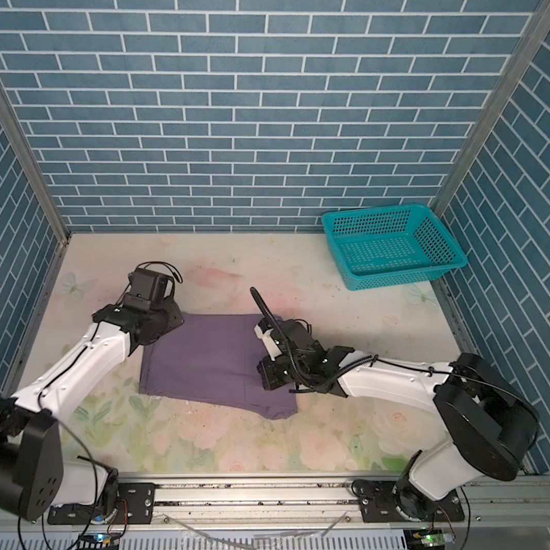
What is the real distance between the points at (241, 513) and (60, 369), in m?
0.495
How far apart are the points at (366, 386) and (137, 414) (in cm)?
53.0
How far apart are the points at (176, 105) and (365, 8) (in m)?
0.459
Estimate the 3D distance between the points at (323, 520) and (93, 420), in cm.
52.9
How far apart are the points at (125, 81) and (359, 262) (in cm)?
81.6
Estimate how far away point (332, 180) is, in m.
1.115
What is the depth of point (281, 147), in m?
1.027
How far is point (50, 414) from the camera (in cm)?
43.2
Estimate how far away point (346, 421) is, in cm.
86.4
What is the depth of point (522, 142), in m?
0.859
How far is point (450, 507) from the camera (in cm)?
74.6
